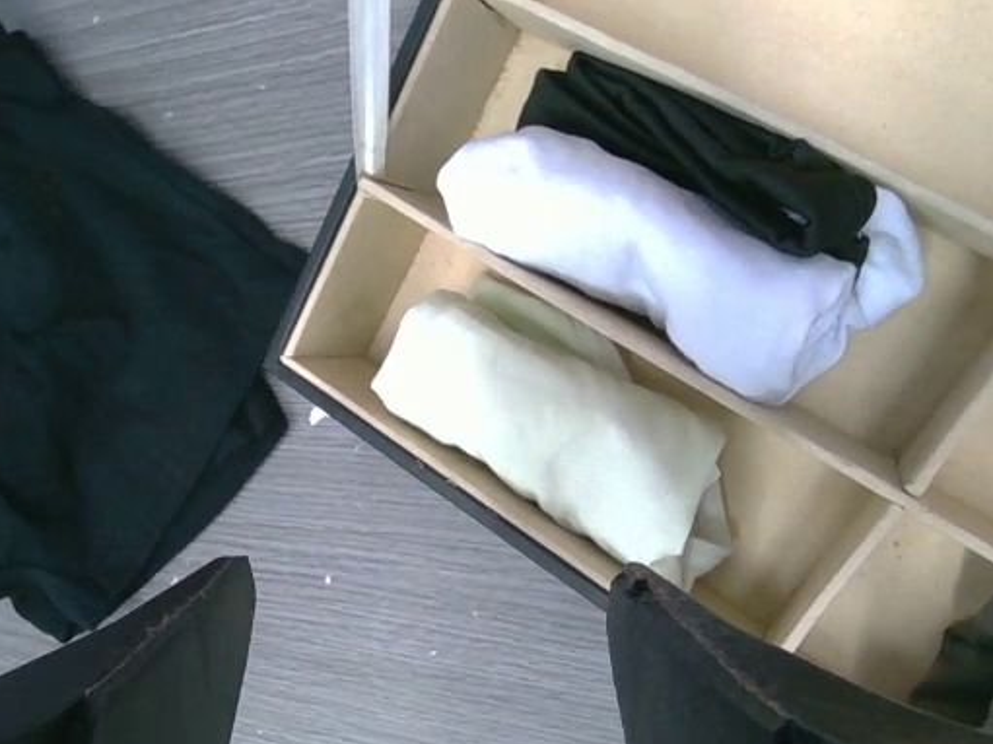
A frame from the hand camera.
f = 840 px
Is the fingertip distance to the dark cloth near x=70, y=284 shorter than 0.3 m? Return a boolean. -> true
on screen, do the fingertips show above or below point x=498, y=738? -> above
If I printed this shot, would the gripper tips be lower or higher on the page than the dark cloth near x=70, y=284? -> lower
